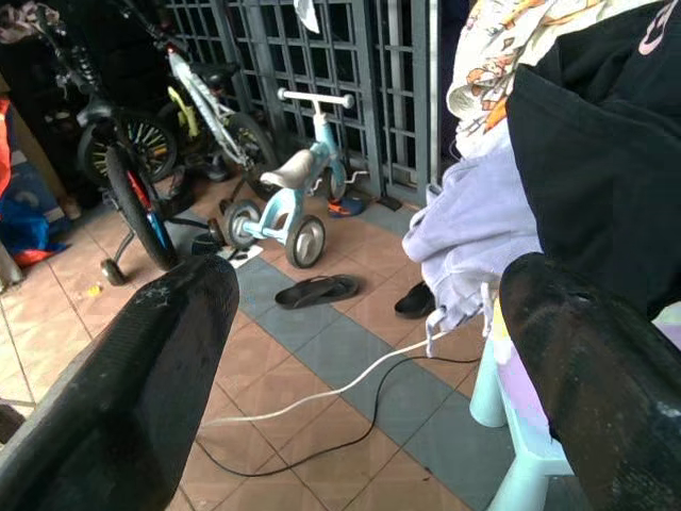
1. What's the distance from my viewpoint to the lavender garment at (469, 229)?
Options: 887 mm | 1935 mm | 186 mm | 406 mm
406 mm
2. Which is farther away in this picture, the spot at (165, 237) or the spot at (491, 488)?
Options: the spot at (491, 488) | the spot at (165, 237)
the spot at (165, 237)
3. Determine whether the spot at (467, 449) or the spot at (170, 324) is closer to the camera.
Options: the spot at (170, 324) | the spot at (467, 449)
the spot at (170, 324)
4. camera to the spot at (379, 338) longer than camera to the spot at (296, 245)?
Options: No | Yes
No
